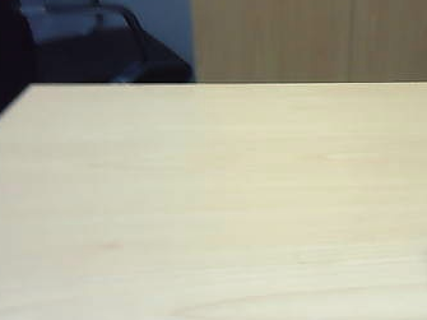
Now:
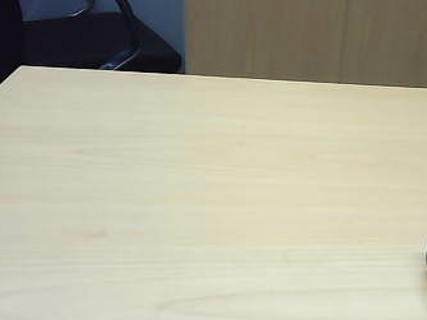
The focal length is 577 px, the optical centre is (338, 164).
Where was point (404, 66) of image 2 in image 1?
[413, 61]
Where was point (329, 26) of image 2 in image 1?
[335, 25]
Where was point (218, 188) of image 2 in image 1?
[228, 194]
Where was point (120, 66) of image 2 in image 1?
[130, 80]
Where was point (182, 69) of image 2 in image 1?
[193, 78]
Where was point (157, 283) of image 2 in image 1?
[171, 292]
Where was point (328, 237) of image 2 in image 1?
[339, 237]
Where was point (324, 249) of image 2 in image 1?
[336, 249]
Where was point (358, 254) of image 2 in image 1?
[370, 252]
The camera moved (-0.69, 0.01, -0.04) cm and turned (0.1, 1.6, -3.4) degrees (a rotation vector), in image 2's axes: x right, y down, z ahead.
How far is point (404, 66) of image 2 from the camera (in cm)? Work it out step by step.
Match in image 1: (413, 61)
Lens distortion: small
With the camera's turn undone = (413, 61) rotated by (-0.1, -1.6, 3.4) degrees = (403, 67)
Shift in x = 403 - 404 = -1 px, too small to triangulate
Depth by eye: about 201.0 cm
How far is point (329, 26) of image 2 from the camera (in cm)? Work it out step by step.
Match in image 1: (335, 25)
Lens distortion: small
With the camera's turn undone = (335, 25) rotated by (-0.1, -1.6, 3.4) degrees = (327, 26)
Shift in x = 327 - 329 = -2 px, too small to triangulate
Depth by eye: about 190.6 cm
